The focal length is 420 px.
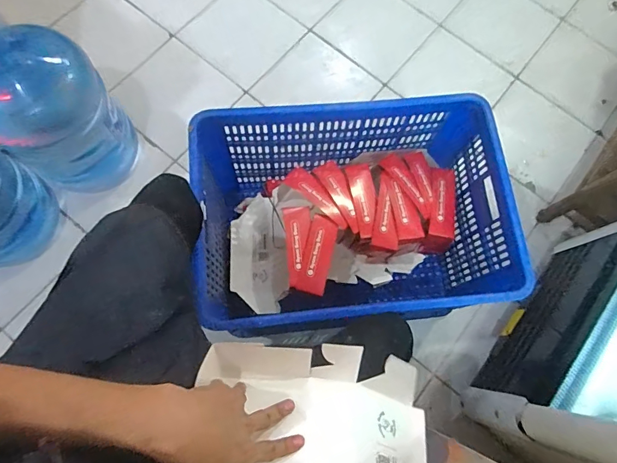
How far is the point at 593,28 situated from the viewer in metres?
1.41

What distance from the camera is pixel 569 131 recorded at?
1300mm

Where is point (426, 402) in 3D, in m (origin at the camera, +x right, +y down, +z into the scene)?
(0.290, 0.422, 1.036)

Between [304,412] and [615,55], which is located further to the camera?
[615,55]

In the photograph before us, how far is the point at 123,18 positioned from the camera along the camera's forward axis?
49.85 inches

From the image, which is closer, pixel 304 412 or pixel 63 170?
pixel 304 412

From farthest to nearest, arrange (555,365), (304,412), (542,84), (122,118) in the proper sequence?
(542,84) > (122,118) > (555,365) > (304,412)

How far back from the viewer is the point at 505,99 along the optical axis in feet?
4.35

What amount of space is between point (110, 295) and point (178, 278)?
0.277 ft

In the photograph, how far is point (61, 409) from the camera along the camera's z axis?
0.32 metres

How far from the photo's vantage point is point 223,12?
132.0 centimetres

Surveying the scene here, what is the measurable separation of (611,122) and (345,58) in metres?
0.84

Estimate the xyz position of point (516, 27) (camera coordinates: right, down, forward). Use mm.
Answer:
(691, -678, 1398)

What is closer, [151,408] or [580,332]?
[151,408]

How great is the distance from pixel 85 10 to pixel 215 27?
377mm

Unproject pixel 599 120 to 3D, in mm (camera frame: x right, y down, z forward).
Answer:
(899, -344, 1300)

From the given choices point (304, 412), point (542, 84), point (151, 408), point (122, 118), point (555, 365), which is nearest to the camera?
point (151, 408)

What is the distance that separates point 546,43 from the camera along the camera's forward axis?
4.537 feet

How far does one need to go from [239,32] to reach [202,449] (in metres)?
1.31

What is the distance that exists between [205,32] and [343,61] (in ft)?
1.46

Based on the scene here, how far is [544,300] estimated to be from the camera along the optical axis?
38.38 inches

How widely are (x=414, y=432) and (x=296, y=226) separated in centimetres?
48.2

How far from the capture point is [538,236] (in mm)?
1196
